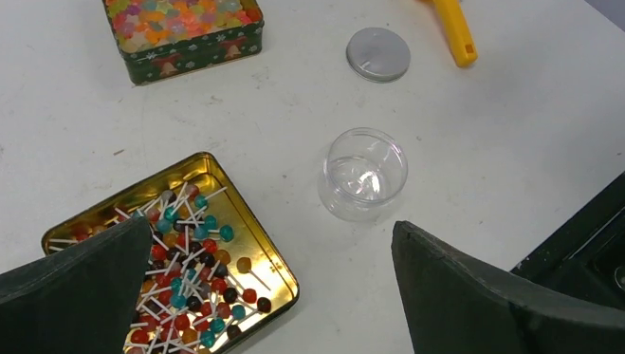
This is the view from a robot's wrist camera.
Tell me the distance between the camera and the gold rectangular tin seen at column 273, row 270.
40.5cm.
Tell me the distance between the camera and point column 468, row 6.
62.4cm.
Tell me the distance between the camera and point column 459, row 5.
62.1cm.
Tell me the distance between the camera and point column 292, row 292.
38.8cm.
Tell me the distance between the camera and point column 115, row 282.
11.5cm.
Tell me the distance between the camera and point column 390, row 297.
41.7cm.
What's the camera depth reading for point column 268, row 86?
50.7cm.
